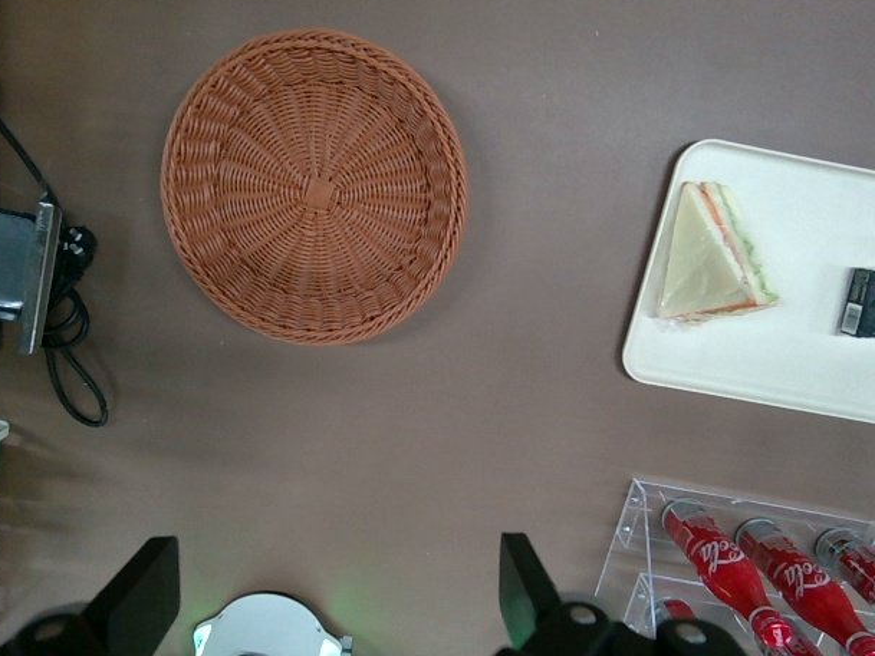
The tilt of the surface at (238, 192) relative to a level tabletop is 4 deg.
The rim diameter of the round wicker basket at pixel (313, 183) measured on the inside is 10.8 inches.
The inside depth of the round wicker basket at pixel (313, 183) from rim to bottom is 1.9 inches.
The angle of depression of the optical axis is 75 deg.
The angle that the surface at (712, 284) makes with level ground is 80 deg.
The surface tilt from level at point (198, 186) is 56 deg.
